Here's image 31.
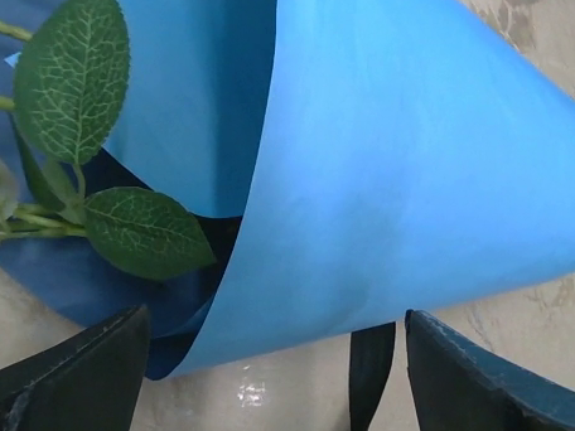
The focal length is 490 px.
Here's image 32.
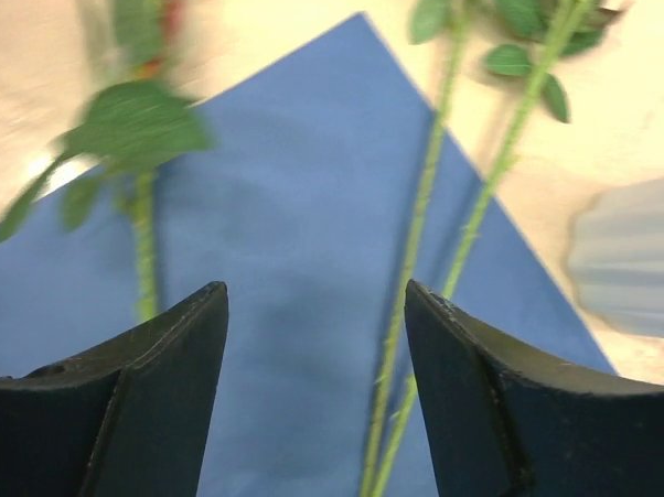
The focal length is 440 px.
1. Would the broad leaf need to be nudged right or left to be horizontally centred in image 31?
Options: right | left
right
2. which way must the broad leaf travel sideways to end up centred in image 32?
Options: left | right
left
